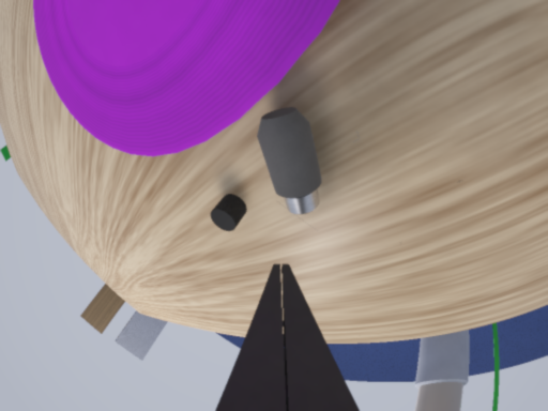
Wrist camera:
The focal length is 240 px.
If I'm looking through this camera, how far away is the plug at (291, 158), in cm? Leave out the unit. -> 9.0
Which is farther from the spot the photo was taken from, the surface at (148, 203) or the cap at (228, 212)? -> surface at (148, 203)
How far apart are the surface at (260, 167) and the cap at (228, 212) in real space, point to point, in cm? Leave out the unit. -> 3.3
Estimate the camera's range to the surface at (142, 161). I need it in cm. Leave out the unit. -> 16.4
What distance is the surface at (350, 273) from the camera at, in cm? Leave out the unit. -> 15.4
